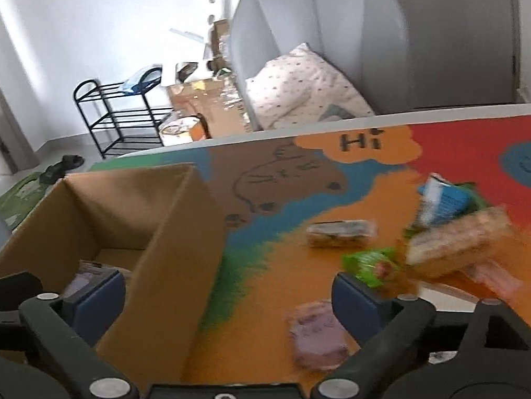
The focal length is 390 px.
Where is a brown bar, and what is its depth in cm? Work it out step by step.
Pixel: (340, 232)
Endpoints: (306, 235), (375, 235)
Size in the image = 375 - 306 = 69 px
Physical size ≈ 6.0 cm
Distance = focal length × physical size / size in the image = 390 × 6.0 / 69 = 33.9 cm
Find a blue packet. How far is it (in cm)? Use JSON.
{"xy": [444, 198], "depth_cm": 27.9}
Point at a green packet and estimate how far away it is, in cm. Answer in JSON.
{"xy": [374, 266], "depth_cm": 26.7}
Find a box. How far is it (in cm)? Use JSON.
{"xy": [162, 235], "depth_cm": 25.4}
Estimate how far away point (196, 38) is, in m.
1.74
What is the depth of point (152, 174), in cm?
33.4
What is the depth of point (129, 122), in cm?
249.3
